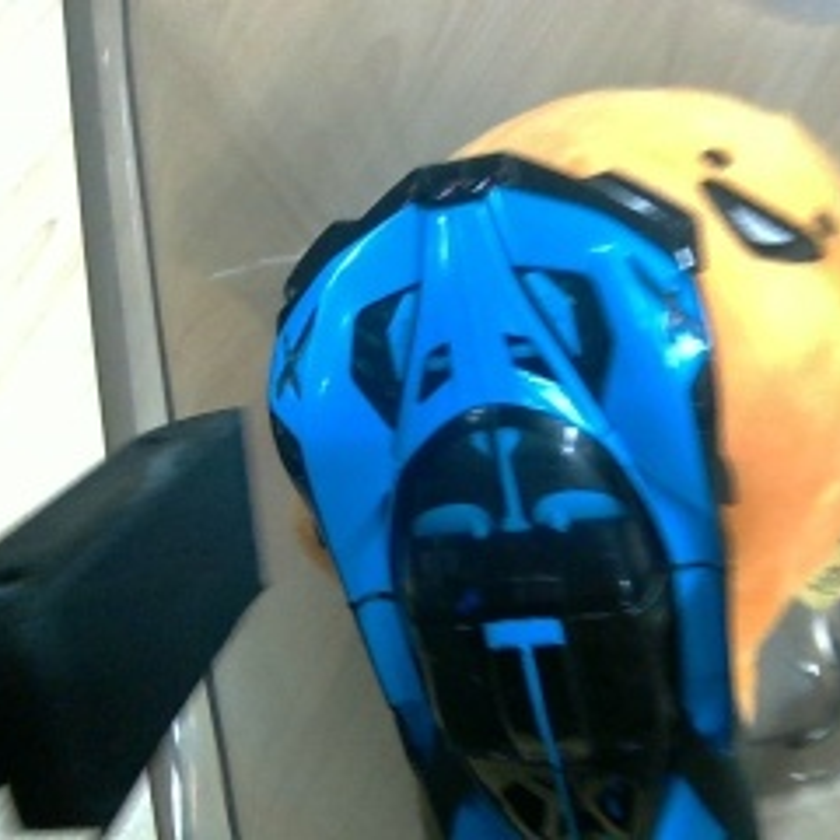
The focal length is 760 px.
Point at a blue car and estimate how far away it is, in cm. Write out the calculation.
Pixel: (491, 404)
Endpoints: (319, 522), (723, 486)
Span in the image = √((723 - 319)² + (522 - 486)²) = 406 px
Real span ≈ 6.2 cm
Depth = focal length · real span / span in the image = 760 · 6.2 / 406 = 11.6 cm
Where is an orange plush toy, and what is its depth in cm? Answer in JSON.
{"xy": [796, 260], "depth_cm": 13.9}
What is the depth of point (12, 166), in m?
0.260
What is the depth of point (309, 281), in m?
0.112
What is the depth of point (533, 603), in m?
0.113
